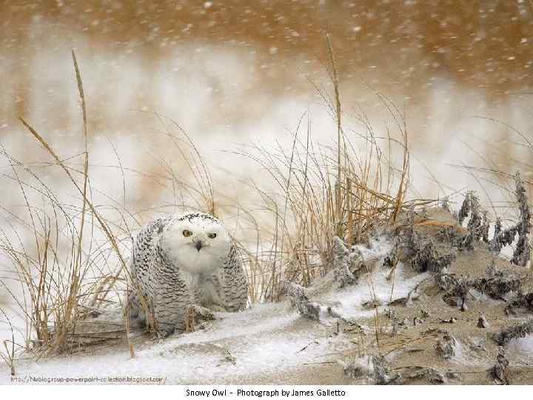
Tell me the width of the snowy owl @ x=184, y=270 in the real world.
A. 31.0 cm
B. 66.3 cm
A
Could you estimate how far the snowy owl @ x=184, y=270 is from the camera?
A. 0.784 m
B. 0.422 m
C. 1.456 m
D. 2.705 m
D
